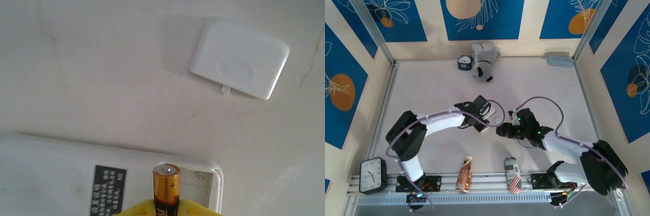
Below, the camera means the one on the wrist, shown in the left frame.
Which way, and how far, should the hand shift sideways to be centered on the white rectangular plastic remote control @ x=48, y=176?
Answer:
2.5 inches left, roughly.
Say the move that gets the fingers lined up with the slim black-and-copper cylindrical battery @ x=166, y=186.
Answer:
That's 0.0 inches left and 0.8 inches up.
How far to go forward till I'm level with the white rectangular plastic remote control @ x=48, y=176?
Answer:
Approximately 1.0 inches.
Give me the range from the camera to the slim black-and-copper cylindrical battery @ x=166, y=186.
Answer:
The depth is 3.1 inches.
